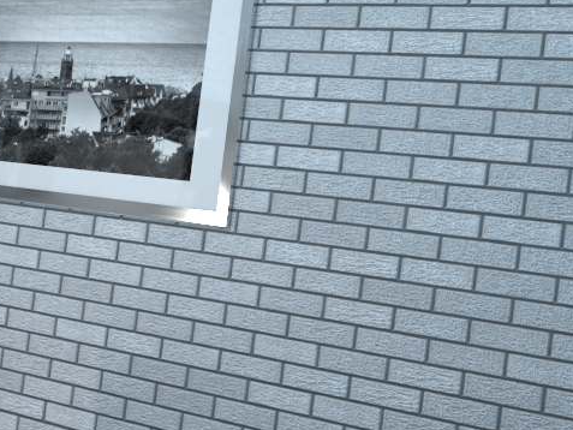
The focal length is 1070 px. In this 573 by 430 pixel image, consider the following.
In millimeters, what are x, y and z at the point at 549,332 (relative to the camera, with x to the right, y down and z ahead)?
(687, 307, 2736)

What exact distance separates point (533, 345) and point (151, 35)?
1649mm

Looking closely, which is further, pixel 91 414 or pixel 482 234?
pixel 91 414

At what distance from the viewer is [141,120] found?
357cm

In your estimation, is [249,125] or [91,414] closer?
[249,125]

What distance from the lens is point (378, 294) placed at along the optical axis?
3.03 metres

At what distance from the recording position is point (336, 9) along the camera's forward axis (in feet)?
10.4

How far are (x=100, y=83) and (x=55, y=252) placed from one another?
1.97 ft

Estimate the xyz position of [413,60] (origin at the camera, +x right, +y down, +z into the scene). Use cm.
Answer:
(36, -44, 302)

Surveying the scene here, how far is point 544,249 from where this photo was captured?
2.76 meters

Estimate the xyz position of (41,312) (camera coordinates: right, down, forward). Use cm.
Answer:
(-84, 34, 379)

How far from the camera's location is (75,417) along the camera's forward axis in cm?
366

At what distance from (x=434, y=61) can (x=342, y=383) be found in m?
0.96

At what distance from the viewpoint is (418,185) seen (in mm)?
2986

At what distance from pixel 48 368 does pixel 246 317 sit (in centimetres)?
85

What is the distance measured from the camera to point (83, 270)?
3688 millimetres

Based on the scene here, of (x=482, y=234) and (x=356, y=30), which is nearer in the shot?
(x=482, y=234)

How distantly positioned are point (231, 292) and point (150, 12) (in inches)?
38.6

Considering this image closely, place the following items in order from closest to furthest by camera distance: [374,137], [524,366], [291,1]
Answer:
1. [524,366]
2. [374,137]
3. [291,1]

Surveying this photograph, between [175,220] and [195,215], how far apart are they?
0.08 metres

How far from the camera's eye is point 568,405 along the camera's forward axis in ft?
8.83

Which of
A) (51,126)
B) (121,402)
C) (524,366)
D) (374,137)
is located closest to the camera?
(524,366)

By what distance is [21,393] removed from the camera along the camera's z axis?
381 centimetres
